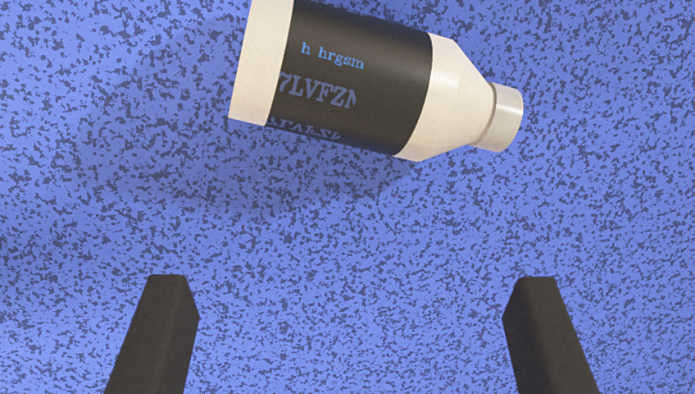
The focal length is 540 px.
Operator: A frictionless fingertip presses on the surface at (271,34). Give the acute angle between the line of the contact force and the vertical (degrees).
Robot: 30°
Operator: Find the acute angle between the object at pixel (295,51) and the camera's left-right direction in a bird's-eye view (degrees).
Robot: 16°
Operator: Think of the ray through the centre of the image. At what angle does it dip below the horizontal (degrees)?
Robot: 63°
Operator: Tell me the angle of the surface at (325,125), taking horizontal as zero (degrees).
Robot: 34°
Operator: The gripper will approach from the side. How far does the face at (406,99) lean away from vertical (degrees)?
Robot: 84°
